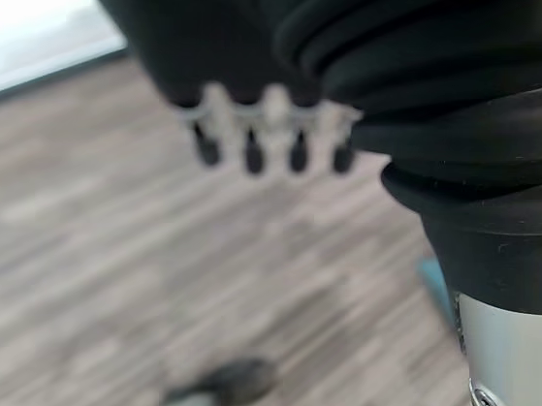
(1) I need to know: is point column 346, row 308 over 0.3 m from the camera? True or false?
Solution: true
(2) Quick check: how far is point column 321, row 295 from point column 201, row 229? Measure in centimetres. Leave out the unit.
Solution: 26.8
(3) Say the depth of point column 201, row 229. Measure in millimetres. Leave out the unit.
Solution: 599
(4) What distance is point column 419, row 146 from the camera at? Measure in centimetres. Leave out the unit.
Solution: 6.6
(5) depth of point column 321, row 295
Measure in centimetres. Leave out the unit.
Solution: 57.7
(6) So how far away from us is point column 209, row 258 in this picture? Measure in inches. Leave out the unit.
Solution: 22.8
